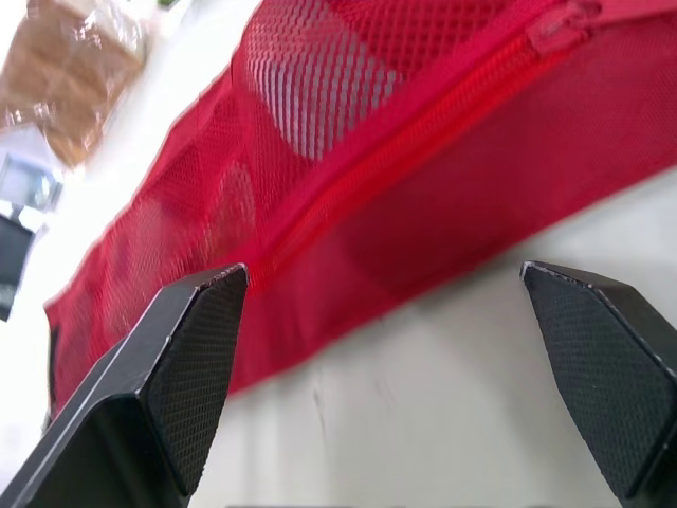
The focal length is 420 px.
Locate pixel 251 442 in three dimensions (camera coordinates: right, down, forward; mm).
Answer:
(-30, 64, 139)

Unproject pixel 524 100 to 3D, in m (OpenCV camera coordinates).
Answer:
(0.039, -0.033, 0.087)

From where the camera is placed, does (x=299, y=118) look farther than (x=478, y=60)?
Yes

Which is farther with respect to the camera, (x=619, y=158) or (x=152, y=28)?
(x=152, y=28)

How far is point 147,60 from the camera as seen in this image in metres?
0.421

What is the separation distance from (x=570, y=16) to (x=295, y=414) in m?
0.124

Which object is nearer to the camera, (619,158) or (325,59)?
(619,158)

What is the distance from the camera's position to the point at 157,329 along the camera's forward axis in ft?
0.214

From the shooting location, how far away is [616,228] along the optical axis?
0.085 meters

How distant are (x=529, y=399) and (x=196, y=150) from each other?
0.175m

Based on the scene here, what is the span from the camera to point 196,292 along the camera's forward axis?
2.90 inches

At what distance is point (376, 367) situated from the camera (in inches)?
4.48

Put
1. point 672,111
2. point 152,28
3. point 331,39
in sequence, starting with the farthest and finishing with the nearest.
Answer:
point 152,28, point 331,39, point 672,111

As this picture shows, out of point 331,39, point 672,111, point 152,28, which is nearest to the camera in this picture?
point 672,111

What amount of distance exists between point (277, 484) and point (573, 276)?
0.104 metres

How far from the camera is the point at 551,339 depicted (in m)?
0.086

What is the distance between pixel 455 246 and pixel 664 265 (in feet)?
0.136

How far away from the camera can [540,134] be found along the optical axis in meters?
0.088

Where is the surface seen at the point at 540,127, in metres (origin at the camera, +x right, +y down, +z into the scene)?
(0.043, -0.028, 0.088)

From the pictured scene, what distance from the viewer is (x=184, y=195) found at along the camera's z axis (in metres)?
0.193

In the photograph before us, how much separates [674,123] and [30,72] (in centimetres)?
60.1

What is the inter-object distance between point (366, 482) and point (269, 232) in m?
0.076

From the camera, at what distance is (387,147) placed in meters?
0.101
